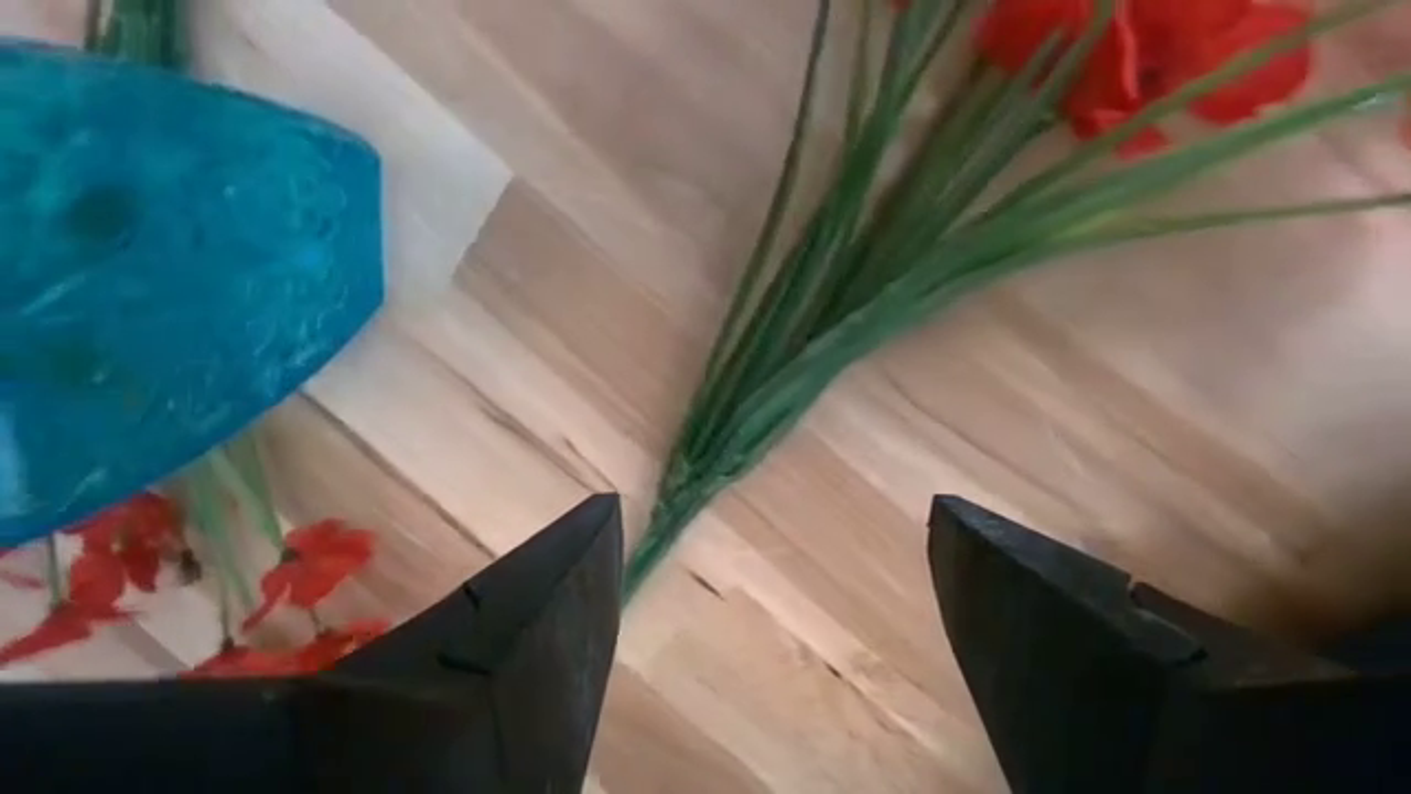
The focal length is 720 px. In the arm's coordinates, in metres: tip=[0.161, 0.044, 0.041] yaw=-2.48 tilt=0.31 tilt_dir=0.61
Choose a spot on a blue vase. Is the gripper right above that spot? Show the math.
Blue vase: at (153, 287)
Where the gripper would land: (841, 407)
Gap right in the picture ≈ -0.094 m
Gap up in the picture ≈ 0.034 m
Picture right, in the arm's axes = (cos(yaw), sin(yaw)) = (cos(-2.48), sin(-2.48)) = (-0.789, -0.614)
Picture up, in the arm's axes = (-sin(yaw), cos(yaw)) = (0.614, -0.789)
Move = gap right * picture right + gap up * picture up = -0.094 * (-0.789, -0.614) + 0.034 * (0.614, -0.789) = (0.095, 0.031) m
Goal = tip + move = (0.161, 0.044) + (0.095, 0.031) = (0.256, 0.075) m
Length of the move = sqrt(0.095^2 + 0.031^2) = 0.100 m
Lined up (within 0.02 m)? 0.100 >= 0.02, so no
